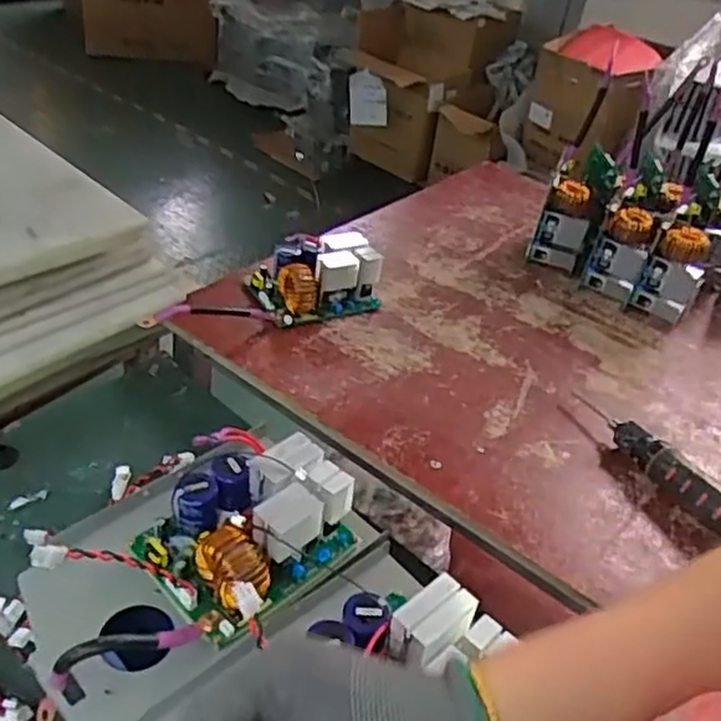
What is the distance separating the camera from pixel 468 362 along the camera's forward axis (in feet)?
2.92

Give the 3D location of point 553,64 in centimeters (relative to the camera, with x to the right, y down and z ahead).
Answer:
(63.2, -96.9, 240.1)

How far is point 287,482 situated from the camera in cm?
58.0

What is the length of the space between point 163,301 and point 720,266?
806mm

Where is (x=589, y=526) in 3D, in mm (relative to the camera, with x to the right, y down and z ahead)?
(220, 159, 704)

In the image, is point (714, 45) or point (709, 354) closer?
point (709, 354)

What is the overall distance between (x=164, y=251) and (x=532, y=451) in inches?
78.28

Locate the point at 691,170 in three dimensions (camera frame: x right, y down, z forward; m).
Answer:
(0.984, -0.563, 2.182)

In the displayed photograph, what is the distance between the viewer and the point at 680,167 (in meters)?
2.12

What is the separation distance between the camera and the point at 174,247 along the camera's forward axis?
253.1cm

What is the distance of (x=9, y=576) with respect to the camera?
663 millimetres

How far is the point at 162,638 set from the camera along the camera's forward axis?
51.5cm

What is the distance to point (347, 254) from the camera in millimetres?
915

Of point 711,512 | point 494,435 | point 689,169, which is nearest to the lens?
point 711,512

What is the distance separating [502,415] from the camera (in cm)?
81.7

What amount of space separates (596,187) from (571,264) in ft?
0.39

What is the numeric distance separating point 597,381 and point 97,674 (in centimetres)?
63.7

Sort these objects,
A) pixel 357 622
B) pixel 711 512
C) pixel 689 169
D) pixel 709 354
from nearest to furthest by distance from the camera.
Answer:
1. pixel 357 622
2. pixel 711 512
3. pixel 709 354
4. pixel 689 169

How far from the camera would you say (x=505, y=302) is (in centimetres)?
101.8

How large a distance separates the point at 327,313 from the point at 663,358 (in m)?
0.44

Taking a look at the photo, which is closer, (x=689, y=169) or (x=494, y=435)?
(x=494, y=435)

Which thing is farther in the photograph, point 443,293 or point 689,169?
point 689,169

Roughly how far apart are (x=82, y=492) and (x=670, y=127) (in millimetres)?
1964
